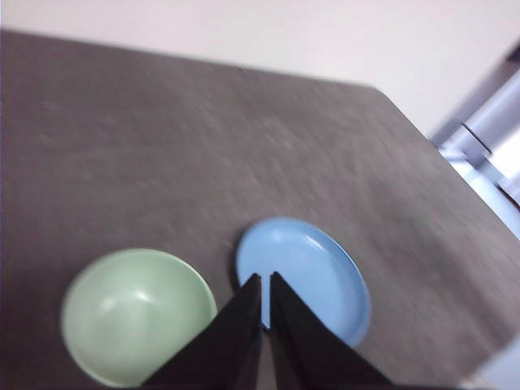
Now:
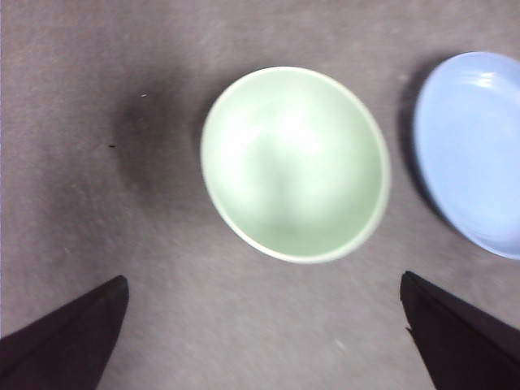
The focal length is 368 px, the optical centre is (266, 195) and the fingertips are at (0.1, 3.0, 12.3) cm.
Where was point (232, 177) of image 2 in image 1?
[94, 342]
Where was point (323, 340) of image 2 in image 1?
out of view
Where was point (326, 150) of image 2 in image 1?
[173, 305]
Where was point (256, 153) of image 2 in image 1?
[113, 320]
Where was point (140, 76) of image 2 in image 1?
[11, 280]
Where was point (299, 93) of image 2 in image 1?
[147, 269]
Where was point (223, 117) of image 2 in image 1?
[82, 298]
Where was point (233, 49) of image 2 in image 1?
[91, 246]
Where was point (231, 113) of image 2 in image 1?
[88, 293]
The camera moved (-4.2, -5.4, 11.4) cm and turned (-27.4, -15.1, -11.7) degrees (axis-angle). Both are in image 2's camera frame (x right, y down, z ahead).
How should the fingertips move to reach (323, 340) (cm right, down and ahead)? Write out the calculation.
Same point in image 1: out of view, so can't triangulate
Depth ≈ 28.8 cm
Right of the camera = (x - centre x) · depth / focal length = (323 - 266) · 28.8 / 368 = 4.5 cm
Down from the camera = (y - centre y) · depth / focal length = (340 - 195) · 28.8 / 368 = 11.3 cm
From the fingertips = (right, down, depth) - fingertips = (4.5, 11.3, 28.8) - (0.1, 3.0, 12.3) = (4.4, 8.3, 16.5) cm
Between the fingers? no
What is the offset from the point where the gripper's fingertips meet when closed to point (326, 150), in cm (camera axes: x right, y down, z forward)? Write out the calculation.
Same point in image 1: (173, 305)
Lens distortion: small
Corrected for the turn = (173, 305) rotated by (27.4, 15.1, 11.7) degrees = (272, 114)
Disparity in x = 272 - 326 = -54 px
Pixels from centre = 272 - 266 = 6 px
Depth = (focal length · move right - pixels from centre · move ahead) / disparity = (368 · (-4.2) - 6 · 11.4) / (-54) = (-1545.6 - 68.4) / (-54) = -1614 / (-54) = 29.9 cm
Right of the camera = (x - centre x) · depth / focal length = (326 - 266) · 29.9 / 368 = 4.9 cm
Down from the camera = (y - centre y) · depth / focal length = (150 - 195) · 29.9 / 368 = -3.7 cm
From the fingertips = (right, down, depth) - fingertips = (4.9, -3.7, 29.9) - (0.1, 3.0, 12.3) = (4.8, -6.7, 17.6) cm
Between the fingers? no
